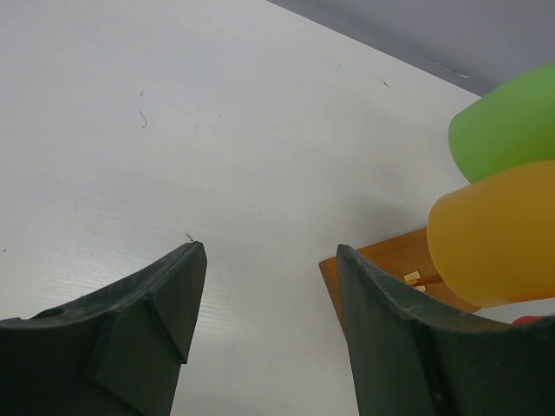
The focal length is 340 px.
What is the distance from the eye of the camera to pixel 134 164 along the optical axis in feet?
1.179

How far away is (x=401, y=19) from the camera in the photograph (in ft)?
1.789

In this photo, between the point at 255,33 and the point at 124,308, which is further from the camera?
the point at 255,33

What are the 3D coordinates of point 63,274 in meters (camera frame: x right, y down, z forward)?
(-0.196, 0.057, 0.303)

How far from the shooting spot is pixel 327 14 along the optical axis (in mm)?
553

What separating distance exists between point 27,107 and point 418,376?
0.421 m

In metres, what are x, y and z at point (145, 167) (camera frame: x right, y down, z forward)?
(-0.146, -0.047, 0.362)

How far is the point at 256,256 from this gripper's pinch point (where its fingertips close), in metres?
0.225

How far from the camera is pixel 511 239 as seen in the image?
0.180 m

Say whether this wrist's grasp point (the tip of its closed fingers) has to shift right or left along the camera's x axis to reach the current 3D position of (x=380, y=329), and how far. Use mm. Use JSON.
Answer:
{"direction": "right", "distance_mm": 29}

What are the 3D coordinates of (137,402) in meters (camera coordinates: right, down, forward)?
(-0.035, 0.047, 0.082)

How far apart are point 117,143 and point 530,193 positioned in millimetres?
363

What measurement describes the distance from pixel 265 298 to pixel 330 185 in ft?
0.552

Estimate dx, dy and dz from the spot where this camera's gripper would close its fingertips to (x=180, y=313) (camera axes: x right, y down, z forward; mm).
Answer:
(-29, 18, -37)

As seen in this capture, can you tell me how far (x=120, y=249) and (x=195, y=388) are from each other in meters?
0.149

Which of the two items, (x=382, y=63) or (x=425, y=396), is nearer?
(x=425, y=396)

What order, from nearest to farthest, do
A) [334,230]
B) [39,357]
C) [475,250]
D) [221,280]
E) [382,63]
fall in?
[39,357] → [475,250] → [221,280] → [334,230] → [382,63]

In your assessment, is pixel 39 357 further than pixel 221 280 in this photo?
No

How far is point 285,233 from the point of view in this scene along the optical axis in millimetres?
392

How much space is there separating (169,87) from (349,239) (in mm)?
285

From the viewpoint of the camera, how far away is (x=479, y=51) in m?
0.576

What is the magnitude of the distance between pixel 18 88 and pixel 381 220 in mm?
436

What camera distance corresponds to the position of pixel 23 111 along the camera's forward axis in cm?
33.9

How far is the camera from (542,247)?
170mm

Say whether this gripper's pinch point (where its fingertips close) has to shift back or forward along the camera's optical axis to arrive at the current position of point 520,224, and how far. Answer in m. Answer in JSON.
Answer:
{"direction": "forward", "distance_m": 0.027}

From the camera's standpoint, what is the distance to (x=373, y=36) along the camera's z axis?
57.5cm

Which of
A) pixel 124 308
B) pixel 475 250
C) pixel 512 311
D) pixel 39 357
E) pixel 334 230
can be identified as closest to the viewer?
pixel 39 357
